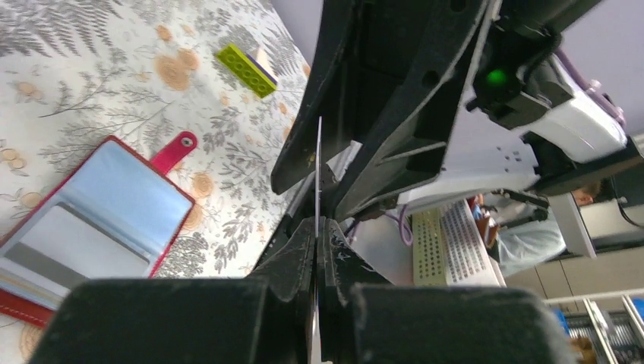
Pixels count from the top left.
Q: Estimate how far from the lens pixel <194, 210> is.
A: 0.355 m
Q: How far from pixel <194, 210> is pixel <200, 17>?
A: 0.295 m
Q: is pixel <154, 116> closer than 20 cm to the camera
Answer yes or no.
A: no
